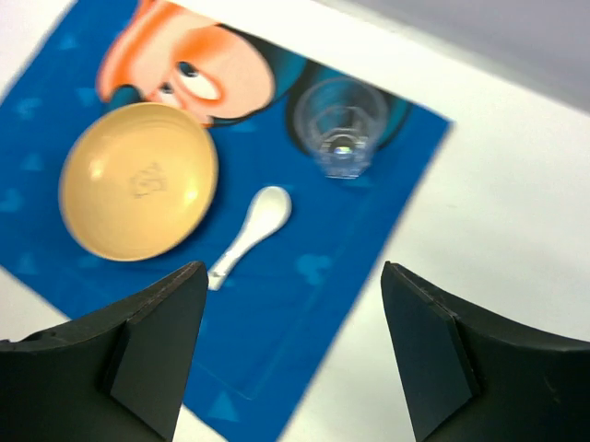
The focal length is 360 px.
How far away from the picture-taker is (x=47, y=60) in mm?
529

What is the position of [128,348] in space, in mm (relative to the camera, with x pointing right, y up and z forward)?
(-37, -29, 82)

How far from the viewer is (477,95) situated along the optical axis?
0.415 metres

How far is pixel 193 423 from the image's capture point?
1.243 ft

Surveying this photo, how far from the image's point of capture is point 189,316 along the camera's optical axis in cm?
12.6

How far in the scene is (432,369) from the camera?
3.61 inches

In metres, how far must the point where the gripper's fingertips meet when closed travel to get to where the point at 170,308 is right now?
0.055

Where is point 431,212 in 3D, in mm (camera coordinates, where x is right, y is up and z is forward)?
(151, 8, 391)

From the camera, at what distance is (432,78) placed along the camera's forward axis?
42.9 cm

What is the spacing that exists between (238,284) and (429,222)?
0.719 feet

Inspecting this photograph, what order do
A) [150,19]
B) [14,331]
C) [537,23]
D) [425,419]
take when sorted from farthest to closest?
[150,19], [14,331], [537,23], [425,419]

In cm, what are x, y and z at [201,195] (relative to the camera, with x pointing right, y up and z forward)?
(-10.5, 2.8, 42.5)

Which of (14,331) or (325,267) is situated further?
(14,331)

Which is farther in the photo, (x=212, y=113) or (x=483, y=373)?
(x=212, y=113)

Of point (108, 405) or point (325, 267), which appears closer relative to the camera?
point (108, 405)

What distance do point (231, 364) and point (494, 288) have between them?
28.2 cm

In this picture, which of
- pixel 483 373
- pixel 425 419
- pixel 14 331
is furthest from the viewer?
pixel 14 331

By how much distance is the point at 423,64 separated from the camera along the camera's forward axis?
435mm

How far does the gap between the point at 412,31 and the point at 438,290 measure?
0.443m

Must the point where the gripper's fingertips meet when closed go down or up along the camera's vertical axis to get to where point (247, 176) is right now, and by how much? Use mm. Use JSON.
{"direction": "up", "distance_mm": 72}

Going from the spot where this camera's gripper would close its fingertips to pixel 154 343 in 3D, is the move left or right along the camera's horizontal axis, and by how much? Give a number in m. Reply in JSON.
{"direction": "left", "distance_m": 0.037}

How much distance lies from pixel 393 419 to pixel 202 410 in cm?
19.5

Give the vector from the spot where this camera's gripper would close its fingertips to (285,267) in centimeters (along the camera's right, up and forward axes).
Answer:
(-0.7, -3.2, 25.3)

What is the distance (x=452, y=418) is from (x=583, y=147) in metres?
0.426

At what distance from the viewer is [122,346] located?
0.079 m

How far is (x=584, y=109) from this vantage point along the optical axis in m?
0.394

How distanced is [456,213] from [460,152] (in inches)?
2.78
